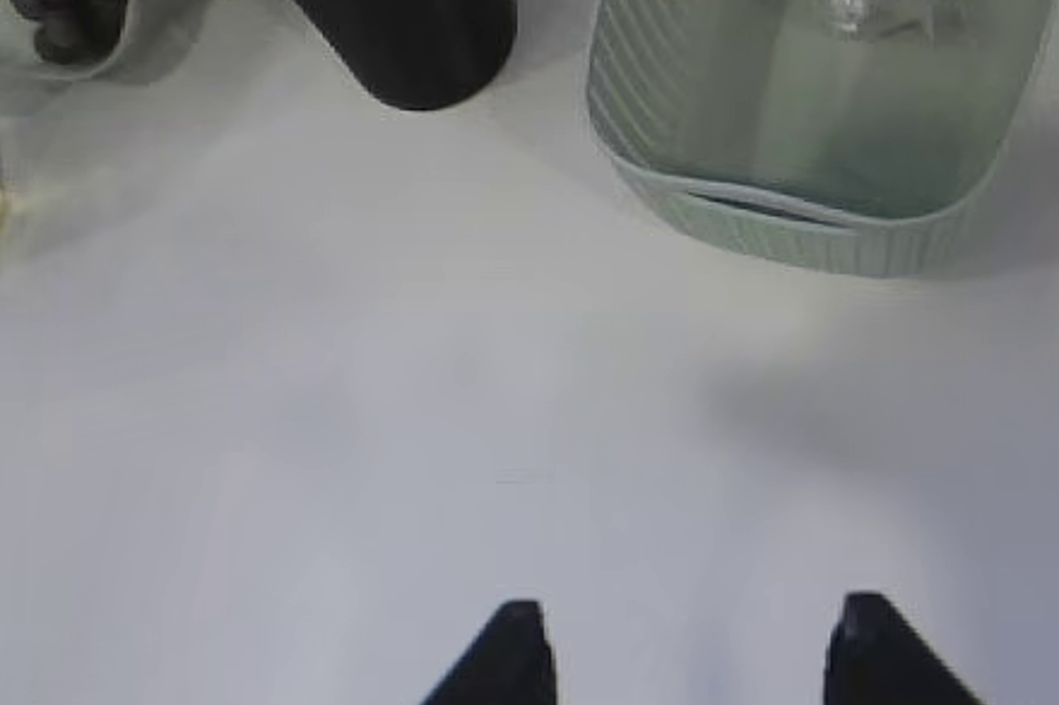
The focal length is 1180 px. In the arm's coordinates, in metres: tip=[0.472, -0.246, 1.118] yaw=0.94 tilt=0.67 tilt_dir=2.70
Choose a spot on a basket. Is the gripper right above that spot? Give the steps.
Basket: pixel (788, 140)
Spot straight below the gripper: (797, 651)
Error right in the picture ≈ 0.002 m
Error up in the picture ≈ 0.207 m
Picture right, in the arm's axes = (cos(yaw), sin(yaw)) = (cos(0.94), sin(0.94)) = (0.590, 0.808)
Picture up, in the arm's axes = (-sin(yaw), cos(yaw)) = (-0.808, 0.590)
Move = error right × picture right + error up × picture up = 0.002 × (0.590, 0.808) + 0.207 × (-0.808, 0.590) = (-0.166, 0.124) m
Goal = tip + move = (0.472, -0.246) + (-0.166, 0.124) = (0.306, -0.122) m
Distance to move = √((-0.166)² + 0.124²) = 0.207 m
Lined up (within 0.02 m)? 0.207 ≥ 0.02, so no
